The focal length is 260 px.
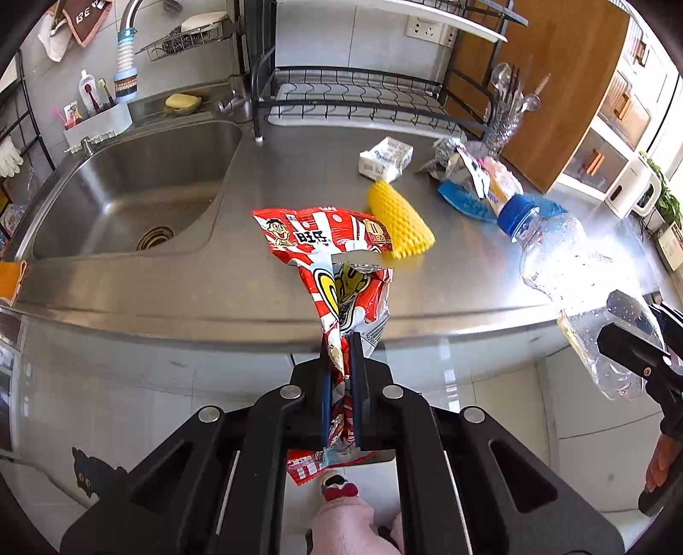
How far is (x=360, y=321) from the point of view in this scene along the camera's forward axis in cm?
11.4

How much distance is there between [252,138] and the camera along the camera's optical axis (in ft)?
1.27

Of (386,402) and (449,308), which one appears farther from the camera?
(449,308)

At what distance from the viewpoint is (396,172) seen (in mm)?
342

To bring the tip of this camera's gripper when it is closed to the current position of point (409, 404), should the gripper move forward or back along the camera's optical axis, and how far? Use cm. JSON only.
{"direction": "back", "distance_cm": 6.2}

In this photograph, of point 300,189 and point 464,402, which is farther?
point 464,402

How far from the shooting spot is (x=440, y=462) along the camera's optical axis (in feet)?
0.15

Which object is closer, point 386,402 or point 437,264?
point 386,402

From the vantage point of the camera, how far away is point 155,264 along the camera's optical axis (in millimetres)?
244

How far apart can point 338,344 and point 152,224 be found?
2.301ft

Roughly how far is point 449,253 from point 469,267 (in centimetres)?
3.0

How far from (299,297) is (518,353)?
0.67 m

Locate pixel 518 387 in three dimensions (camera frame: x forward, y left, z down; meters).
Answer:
(0.989, -0.863, 0.546)

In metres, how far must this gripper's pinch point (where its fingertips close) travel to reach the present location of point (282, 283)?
0.14

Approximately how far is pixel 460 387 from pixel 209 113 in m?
1.28

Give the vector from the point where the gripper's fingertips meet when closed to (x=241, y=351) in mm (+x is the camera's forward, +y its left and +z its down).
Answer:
(102, 96, 38)

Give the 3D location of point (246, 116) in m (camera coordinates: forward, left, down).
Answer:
(0.445, 0.197, -0.329)

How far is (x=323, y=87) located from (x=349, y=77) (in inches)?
3.22

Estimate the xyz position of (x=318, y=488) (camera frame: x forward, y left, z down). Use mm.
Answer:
(719, 87, 773)

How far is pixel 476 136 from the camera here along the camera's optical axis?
41.4cm

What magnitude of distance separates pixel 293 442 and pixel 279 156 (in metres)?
0.38

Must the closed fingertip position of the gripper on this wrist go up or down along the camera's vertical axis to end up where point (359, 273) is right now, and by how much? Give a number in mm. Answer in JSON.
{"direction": "up", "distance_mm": 36}

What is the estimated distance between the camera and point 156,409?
0.78 meters

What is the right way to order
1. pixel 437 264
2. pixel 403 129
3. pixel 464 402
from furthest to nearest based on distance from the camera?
pixel 464 402
pixel 403 129
pixel 437 264

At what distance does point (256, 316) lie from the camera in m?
0.23

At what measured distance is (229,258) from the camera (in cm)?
25.8

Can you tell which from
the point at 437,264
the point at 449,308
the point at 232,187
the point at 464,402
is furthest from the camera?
the point at 464,402
